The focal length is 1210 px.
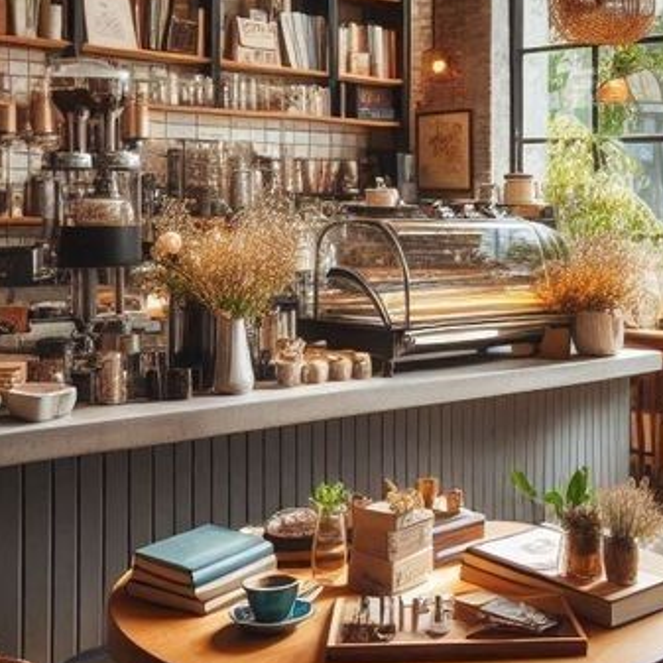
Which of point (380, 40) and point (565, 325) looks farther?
point (380, 40)

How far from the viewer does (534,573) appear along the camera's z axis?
220 centimetres

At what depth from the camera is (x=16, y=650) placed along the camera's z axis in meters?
3.12

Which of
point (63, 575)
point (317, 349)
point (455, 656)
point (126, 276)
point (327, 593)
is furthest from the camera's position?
point (126, 276)

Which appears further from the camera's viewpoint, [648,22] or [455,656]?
[648,22]

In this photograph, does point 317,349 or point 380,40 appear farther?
point 380,40

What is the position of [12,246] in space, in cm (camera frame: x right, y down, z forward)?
(-141, -38, 559)

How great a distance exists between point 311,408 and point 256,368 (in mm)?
347

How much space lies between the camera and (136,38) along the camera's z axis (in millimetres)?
6202

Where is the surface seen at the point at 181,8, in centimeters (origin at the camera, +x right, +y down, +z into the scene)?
(-78, -171, 650)

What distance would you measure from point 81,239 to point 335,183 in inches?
151

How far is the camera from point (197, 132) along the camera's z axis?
21.8 ft

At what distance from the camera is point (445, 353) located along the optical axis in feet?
13.3

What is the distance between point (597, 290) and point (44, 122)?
8.38ft

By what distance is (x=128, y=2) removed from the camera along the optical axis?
616cm

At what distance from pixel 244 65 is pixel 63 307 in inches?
81.5

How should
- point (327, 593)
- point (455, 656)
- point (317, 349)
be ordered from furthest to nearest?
point (317, 349)
point (327, 593)
point (455, 656)

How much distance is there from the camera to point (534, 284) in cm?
445

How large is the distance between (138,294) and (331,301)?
136cm

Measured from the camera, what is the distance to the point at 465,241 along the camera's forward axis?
4.29 metres

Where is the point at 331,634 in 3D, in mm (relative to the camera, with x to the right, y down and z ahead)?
(2, 505, 2033)

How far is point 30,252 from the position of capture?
5.23 metres

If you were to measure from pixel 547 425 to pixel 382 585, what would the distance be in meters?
2.27
